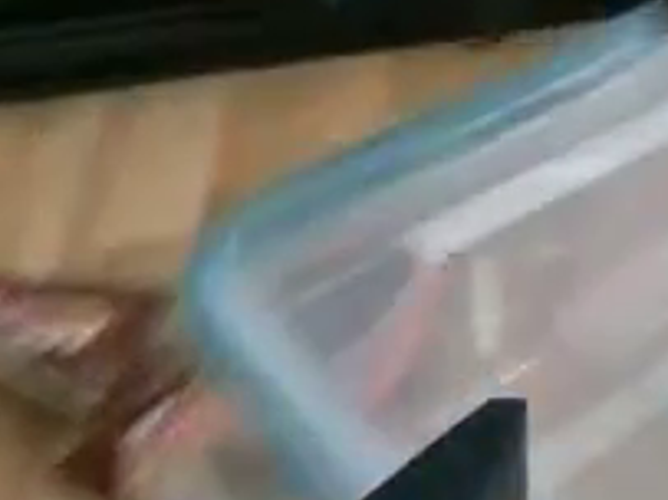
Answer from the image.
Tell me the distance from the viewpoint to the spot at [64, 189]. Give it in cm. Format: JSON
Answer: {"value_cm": 39.3}
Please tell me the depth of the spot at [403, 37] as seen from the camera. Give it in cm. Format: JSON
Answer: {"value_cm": 41.8}
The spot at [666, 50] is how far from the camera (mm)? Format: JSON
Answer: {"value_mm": 367}
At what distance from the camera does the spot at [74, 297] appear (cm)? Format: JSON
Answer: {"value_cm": 33.5}
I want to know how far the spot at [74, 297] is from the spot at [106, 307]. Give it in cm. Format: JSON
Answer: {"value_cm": 1.0}
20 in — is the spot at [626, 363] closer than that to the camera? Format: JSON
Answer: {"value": true}
